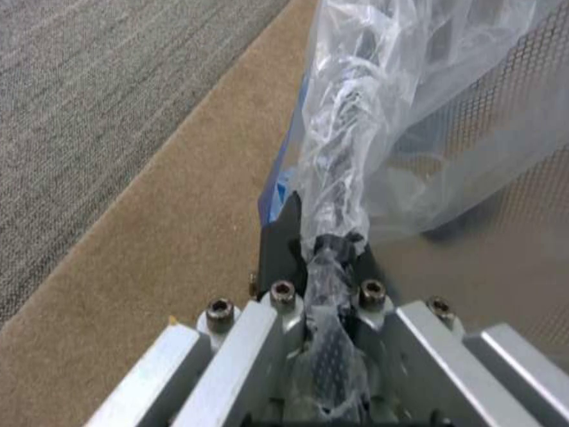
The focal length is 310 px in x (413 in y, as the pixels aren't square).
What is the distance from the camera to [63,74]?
0.49 metres

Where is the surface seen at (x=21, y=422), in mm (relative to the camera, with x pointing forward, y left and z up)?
(289, 254, -151)

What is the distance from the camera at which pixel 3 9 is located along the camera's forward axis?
51.2cm

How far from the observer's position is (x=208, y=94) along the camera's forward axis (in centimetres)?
54.8

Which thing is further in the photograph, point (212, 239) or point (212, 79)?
point (212, 79)

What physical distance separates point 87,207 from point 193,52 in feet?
0.99

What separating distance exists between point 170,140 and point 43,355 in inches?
10.53

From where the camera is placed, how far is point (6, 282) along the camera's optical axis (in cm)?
34.1

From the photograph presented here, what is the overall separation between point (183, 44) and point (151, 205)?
0.29 metres

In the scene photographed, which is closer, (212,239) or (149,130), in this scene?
(212,239)

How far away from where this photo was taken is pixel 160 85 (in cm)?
53.1

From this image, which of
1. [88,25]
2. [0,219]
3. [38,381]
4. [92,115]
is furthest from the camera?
[88,25]

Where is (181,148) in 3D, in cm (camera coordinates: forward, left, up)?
(48.1, 15.9, 7.6)

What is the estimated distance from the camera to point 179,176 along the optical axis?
45.7cm

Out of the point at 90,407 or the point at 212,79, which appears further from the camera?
the point at 212,79

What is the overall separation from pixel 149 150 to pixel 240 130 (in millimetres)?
148

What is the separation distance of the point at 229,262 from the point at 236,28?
416 millimetres

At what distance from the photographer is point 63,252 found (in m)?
0.37

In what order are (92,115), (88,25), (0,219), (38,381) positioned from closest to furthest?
1. (38,381)
2. (0,219)
3. (92,115)
4. (88,25)

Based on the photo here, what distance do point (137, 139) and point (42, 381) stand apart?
10.68 inches

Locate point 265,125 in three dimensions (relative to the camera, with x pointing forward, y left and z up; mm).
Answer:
(551, 33, 116)

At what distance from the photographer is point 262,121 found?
0.55 m

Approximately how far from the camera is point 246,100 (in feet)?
1.85
